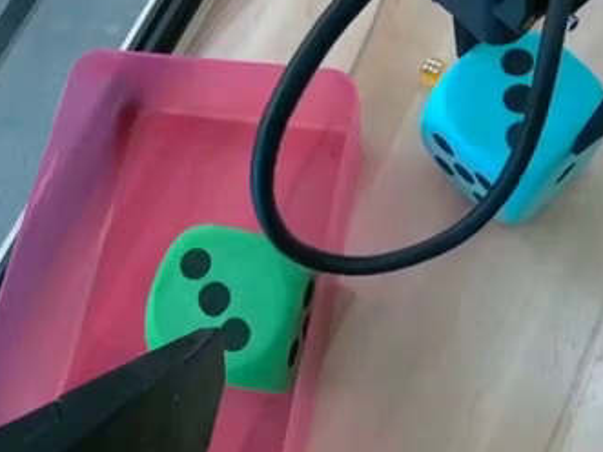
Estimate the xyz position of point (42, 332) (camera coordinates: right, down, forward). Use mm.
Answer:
(-163, 68, 397)

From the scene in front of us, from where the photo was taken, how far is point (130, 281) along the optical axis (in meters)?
0.418

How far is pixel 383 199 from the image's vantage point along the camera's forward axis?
387 mm

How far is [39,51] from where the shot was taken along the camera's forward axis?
1.662 m

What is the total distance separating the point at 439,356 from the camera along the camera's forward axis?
1.151 feet

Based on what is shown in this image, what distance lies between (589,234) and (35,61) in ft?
5.349

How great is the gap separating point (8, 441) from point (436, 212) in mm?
332

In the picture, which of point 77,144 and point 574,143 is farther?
point 77,144

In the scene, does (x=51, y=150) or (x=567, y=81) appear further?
(x=51, y=150)

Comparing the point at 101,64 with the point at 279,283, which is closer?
the point at 279,283

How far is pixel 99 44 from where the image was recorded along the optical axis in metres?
1.618

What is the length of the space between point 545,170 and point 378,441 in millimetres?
186

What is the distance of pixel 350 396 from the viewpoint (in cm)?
35.9

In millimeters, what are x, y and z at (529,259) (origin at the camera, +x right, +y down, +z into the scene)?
(142, 21, 352)

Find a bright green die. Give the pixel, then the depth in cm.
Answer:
(228, 307), 30.6 cm

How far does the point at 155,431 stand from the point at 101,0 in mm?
1766

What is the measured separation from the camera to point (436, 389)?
0.346m

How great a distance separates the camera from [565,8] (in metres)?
0.182

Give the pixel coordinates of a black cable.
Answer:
(261, 154)
